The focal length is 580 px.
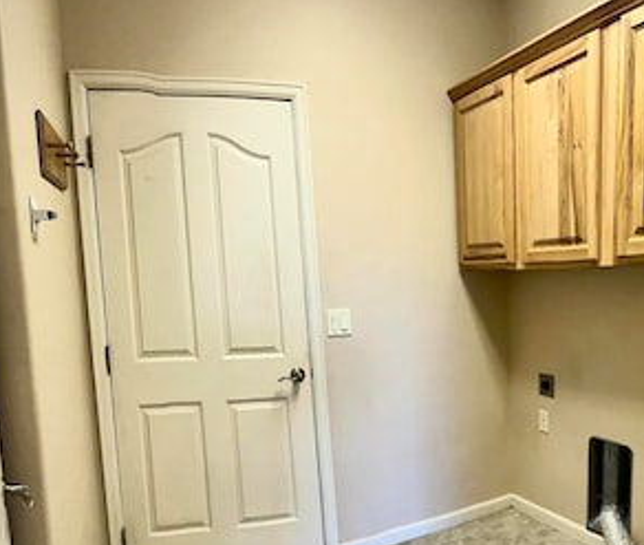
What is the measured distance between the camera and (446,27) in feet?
10.4

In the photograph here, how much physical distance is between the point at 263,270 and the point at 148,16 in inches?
42.5

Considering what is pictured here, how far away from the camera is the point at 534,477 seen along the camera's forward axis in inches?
116

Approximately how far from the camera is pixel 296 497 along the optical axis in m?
2.74

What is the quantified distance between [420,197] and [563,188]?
0.82m

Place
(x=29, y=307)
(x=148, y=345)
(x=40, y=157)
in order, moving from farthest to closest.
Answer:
(x=148, y=345) > (x=40, y=157) > (x=29, y=307)

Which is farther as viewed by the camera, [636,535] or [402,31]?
[402,31]

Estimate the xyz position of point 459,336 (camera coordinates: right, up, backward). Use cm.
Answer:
(76, -35, -306)

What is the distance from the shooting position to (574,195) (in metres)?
2.34

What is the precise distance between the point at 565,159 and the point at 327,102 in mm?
1132

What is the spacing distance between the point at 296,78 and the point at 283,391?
1.41 meters

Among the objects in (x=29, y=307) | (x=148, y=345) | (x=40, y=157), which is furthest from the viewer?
(x=148, y=345)

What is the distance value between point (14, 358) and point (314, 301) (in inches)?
56.4

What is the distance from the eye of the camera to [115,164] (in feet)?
9.07

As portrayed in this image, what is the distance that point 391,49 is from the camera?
10.0ft

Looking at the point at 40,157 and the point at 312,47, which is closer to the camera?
the point at 40,157

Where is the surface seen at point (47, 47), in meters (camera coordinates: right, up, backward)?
(-0.86, 0.70, -2.37)

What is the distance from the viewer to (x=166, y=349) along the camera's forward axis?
8.98ft

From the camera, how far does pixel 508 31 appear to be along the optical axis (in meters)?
3.26

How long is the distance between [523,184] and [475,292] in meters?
0.70

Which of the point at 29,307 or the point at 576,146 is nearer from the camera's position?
the point at 29,307

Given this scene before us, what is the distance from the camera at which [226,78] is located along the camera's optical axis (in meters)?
2.84

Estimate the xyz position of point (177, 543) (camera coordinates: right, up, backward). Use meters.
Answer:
(-0.65, -1.26, -2.66)
